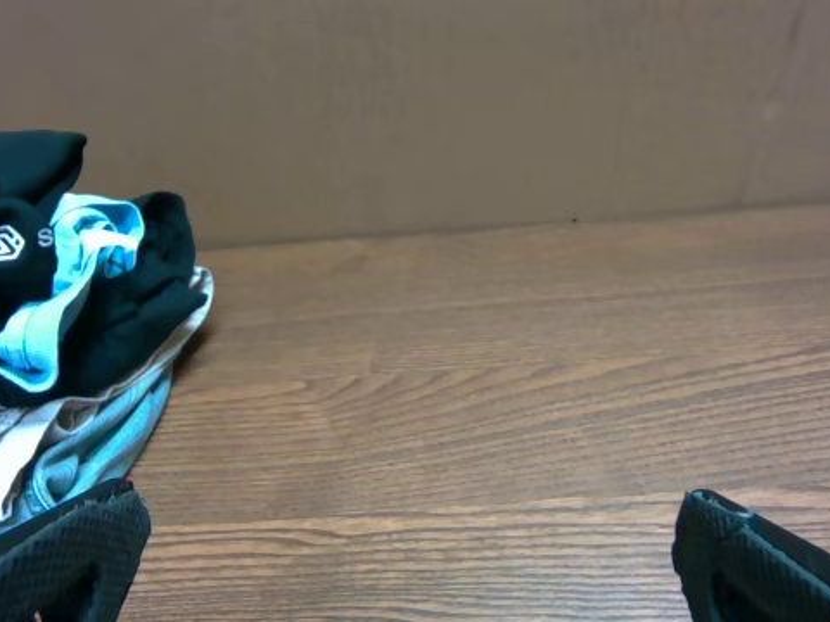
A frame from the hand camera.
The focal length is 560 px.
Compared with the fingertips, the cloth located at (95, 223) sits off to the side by 201 mm to the left.
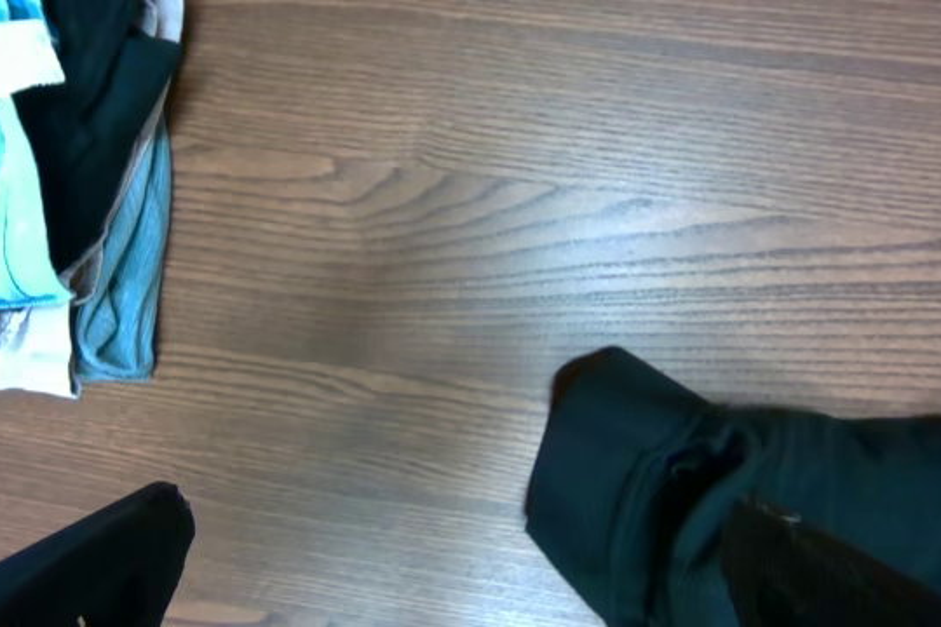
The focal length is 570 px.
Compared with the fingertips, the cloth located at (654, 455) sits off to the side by 109 mm to the right.
